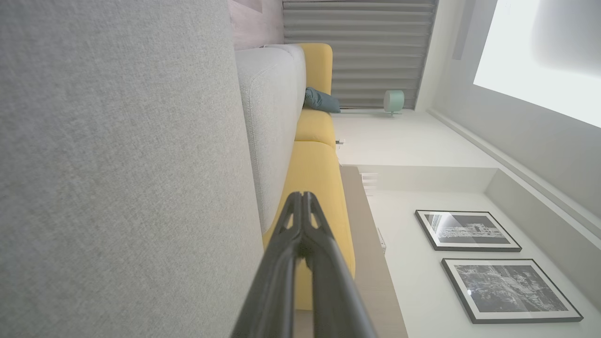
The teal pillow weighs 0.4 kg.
Measure the straight-line distance from the teal pillow at x=321, y=99 to point x=203, y=109. (Unit: m)
Approximately 2.36 m.
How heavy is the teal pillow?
The teal pillow weighs 0.4 kg.
Tell me the distance from the camera to the teal pillow at x=321, y=99. (Unit: m)
Approximately 2.45 m.
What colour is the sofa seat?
The sofa seat is yellow.
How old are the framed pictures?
I can't tell how old the framed pictures are from the photo.
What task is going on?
No clear task is under way; the gripper is just near a sofa and isn't visibly holding anything.
